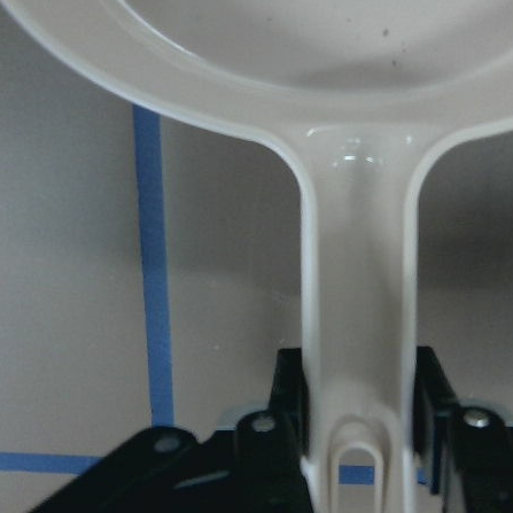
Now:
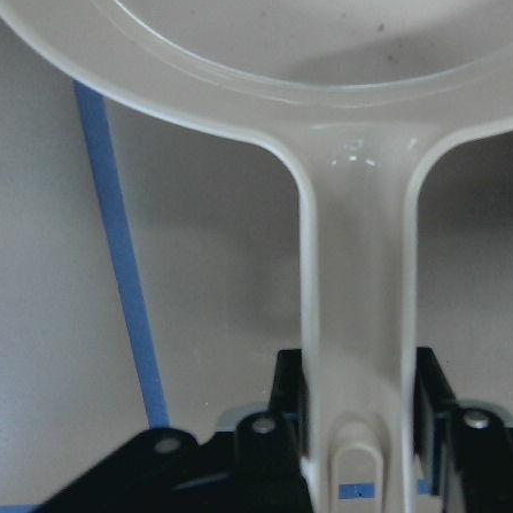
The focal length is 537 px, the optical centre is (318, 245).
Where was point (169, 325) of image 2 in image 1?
[188, 248]
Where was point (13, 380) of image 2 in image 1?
[6, 296]
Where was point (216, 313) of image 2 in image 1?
[242, 240]
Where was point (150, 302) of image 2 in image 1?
[172, 218]
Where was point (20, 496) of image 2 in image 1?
out of view
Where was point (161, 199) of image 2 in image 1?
hidden
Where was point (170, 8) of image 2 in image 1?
out of view
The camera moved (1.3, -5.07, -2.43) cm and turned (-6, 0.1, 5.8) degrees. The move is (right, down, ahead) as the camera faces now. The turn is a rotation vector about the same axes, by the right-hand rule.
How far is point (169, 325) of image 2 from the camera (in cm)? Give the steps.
Match in image 1: (188, 248)
Lens distortion: small
Without the rotation = (188, 248) rotated by (6, -0.1, -5.8) degrees = (185, 205)
Parallax in y = 205 - 325 = -120 px
Pixels from centre = 205 - 245 = -40 px
Depth = (focal length · move down - pixels from centre · move ahead) / parallax = (537 · (-5.07) - (-40) · (-2.43)) / (-120) = (-2722.59 - 97.2) / (-120) = -2819.79 / (-120) = 23.5 cm
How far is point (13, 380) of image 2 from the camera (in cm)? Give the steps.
Match in image 1: (6, 296)
Lens distortion: small
Without the rotation = (6, 296) rotated by (6, -0.1, -5.8) degrees = (11, 271)
Parallax in y = 271 - 380 = -109 px
Pixels from centre = 271 - 245 = 26 px
Depth = (focal length · move down - pixels from centre · move ahead) / parallax = (537 · (-5.07) - 26 · (-2.43)) / (-109) = (-2722.59 - (-63.18)) / (-109) = -2659.41 / (-109) = 24.4 cm
